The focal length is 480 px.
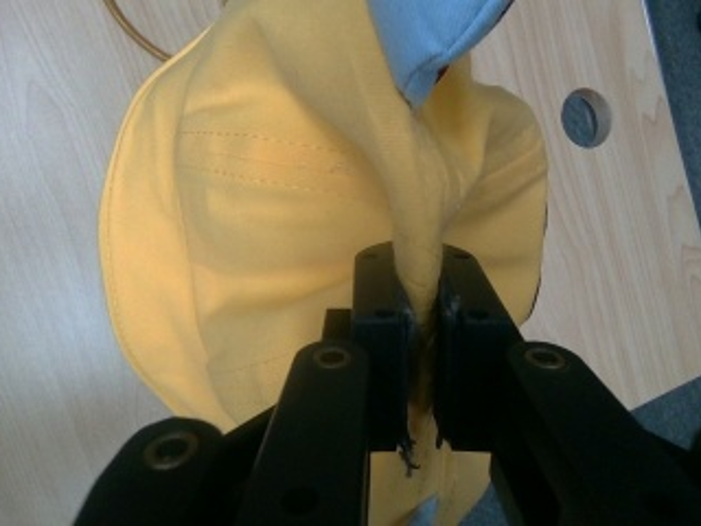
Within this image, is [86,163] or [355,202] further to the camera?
[86,163]

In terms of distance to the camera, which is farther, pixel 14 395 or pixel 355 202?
pixel 14 395

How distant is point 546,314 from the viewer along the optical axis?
1.265ft

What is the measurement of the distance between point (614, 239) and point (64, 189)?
419mm

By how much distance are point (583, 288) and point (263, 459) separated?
39.7cm

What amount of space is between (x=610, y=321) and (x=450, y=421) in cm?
37.8

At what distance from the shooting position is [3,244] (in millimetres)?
300

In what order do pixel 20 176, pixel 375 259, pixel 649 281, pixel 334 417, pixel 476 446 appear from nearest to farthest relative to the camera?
pixel 334 417, pixel 476 446, pixel 375 259, pixel 20 176, pixel 649 281

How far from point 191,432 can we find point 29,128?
12.61 inches

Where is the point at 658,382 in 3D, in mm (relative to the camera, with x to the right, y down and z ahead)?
(273, 106, 413)

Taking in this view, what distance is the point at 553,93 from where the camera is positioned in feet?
1.262

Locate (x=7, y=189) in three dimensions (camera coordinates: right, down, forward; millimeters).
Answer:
(-214, -46, 301)

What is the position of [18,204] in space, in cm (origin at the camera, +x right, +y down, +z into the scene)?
(-20.8, -3.6, 30.2)

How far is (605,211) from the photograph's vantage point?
0.397 meters

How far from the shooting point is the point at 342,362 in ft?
0.235

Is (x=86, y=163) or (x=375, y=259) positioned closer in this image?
(x=375, y=259)

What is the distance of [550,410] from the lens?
2.35 inches

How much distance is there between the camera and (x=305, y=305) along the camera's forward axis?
133mm

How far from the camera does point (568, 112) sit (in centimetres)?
39.0

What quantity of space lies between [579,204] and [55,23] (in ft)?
1.318

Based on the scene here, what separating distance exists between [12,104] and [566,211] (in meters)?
0.404

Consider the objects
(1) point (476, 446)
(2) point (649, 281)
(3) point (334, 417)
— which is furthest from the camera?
(2) point (649, 281)

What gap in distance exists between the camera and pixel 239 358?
14.4cm
